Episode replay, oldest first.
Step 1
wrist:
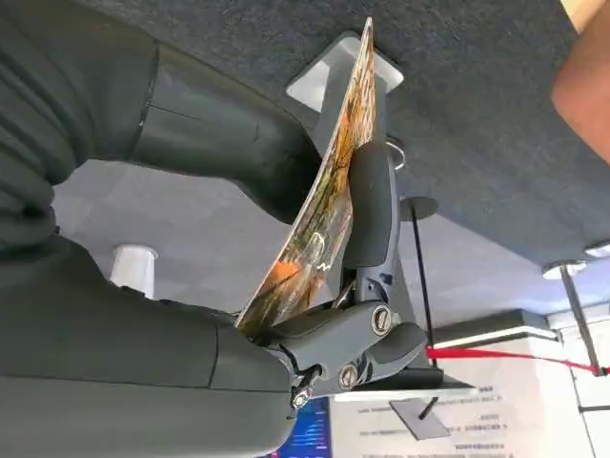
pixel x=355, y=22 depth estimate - 124 cm.
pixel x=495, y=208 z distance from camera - 241 cm.
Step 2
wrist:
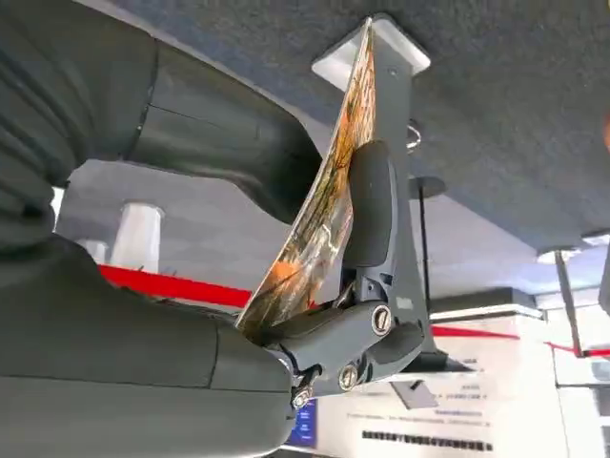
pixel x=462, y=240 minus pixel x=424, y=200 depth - 74 cm.
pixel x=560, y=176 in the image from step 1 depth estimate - 209 cm.
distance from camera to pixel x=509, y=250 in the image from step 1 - 303 cm.
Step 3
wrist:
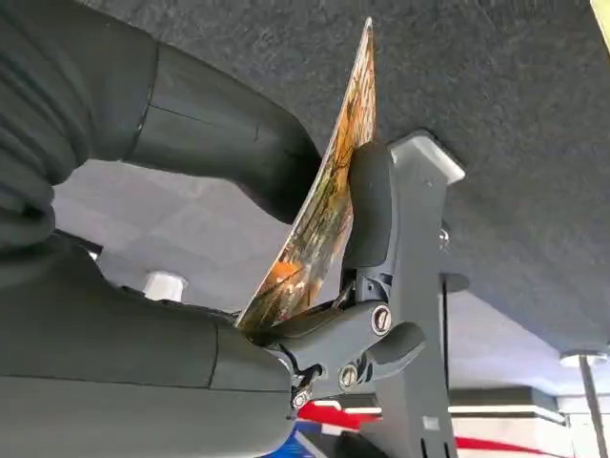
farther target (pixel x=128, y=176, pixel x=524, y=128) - Pixel x=128, y=176.
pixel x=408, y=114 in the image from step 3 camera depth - 128 cm.
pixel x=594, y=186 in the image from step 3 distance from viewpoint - 145 cm.
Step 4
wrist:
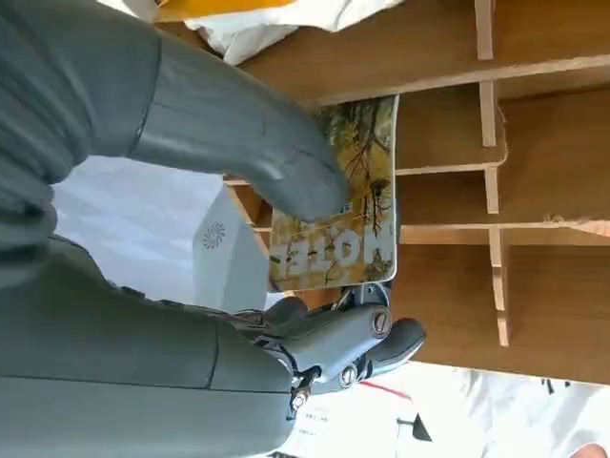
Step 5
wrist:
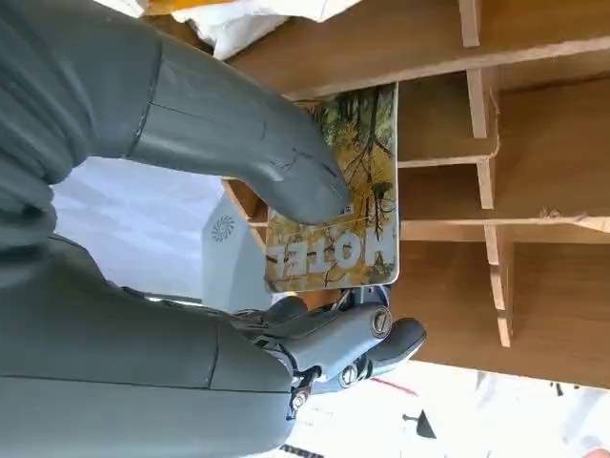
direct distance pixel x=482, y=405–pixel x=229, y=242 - 89 cm.
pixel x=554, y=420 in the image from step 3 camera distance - 466 cm.
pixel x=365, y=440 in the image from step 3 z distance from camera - 104 cm.
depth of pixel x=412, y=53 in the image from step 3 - 109 cm.
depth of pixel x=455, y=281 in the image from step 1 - 370 cm.
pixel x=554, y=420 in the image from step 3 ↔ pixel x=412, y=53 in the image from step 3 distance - 526 cm.
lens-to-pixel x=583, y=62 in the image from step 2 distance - 139 cm.
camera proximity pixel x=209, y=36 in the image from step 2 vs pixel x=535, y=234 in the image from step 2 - Pixel x=209, y=36 in the image from step 2.
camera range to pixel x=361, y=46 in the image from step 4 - 13 cm.
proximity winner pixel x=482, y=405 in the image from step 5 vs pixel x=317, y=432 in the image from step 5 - Pixel x=482, y=405 in the image from step 5.
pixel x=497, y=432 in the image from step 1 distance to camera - 442 cm.
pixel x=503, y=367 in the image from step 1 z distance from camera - 461 cm.
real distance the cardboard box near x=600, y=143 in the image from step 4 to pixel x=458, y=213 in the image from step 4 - 5 cm.
